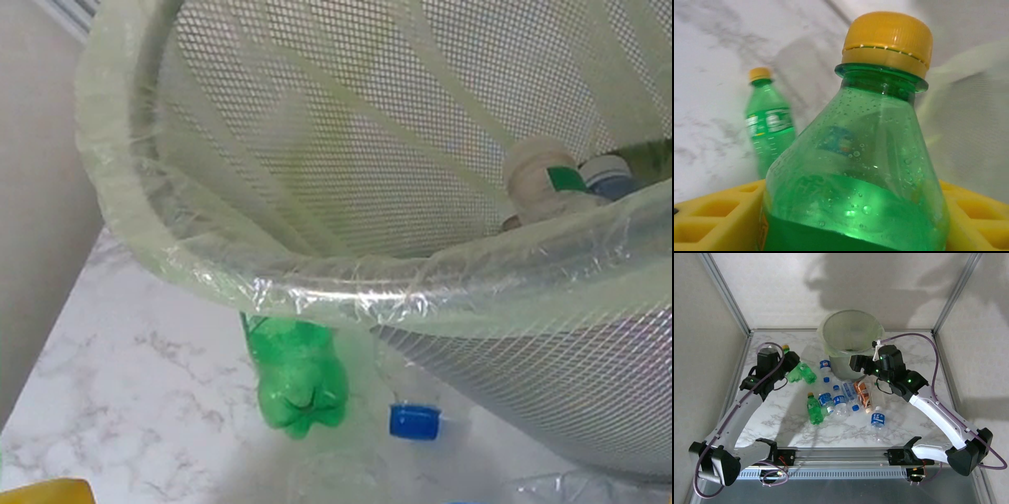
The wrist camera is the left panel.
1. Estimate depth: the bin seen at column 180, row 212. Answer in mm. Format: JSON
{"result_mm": 172}
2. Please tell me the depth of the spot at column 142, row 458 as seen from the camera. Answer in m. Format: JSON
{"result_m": 0.540}
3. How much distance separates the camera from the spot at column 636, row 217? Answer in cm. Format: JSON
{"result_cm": 10.1}
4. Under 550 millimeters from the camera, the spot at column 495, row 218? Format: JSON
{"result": true}
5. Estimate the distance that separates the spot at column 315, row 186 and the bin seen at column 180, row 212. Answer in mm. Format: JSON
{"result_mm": 133}
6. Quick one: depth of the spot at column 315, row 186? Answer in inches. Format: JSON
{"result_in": 11.8}
